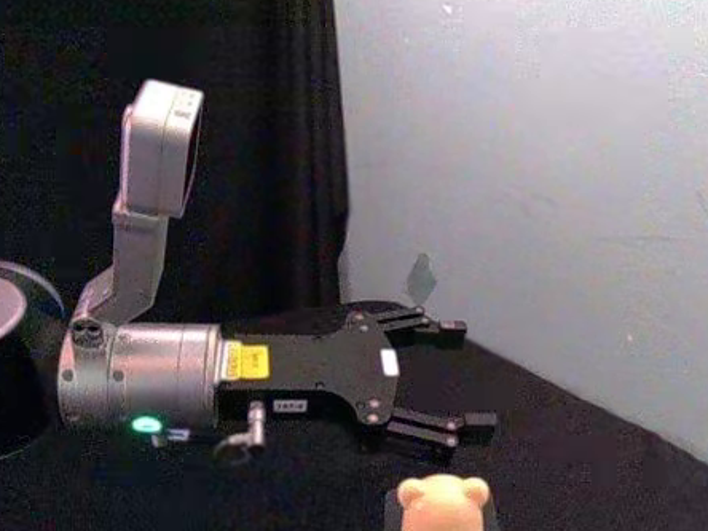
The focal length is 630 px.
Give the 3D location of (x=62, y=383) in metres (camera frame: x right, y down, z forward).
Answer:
(-0.142, 0.058, 0.315)

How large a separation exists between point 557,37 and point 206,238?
0.60m

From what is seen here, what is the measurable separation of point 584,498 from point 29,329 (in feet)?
1.23

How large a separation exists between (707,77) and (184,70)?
2.293 feet

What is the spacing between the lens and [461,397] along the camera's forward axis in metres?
0.60

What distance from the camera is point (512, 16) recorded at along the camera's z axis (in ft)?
2.04

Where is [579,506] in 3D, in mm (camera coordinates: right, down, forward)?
(163, 174, 429)

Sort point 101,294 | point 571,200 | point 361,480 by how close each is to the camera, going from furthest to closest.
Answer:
point 571,200 → point 361,480 → point 101,294

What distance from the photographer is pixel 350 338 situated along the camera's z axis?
0.37 meters

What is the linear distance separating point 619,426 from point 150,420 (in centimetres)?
40.0

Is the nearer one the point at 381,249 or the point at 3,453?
the point at 3,453

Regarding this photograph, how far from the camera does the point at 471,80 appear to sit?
0.69 metres

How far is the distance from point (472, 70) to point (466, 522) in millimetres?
628

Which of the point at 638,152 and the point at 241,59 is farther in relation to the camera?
the point at 241,59

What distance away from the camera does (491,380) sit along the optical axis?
639mm

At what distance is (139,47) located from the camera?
89.8 cm

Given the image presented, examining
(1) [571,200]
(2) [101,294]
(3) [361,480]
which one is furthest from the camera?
(1) [571,200]

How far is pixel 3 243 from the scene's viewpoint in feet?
2.93

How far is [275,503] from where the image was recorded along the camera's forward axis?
1.475 ft

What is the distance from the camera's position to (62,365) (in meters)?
0.32

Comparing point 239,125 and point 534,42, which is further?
point 239,125

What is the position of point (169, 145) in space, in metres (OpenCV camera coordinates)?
(-0.068, -0.044, 0.245)

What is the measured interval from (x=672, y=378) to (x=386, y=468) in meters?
0.25
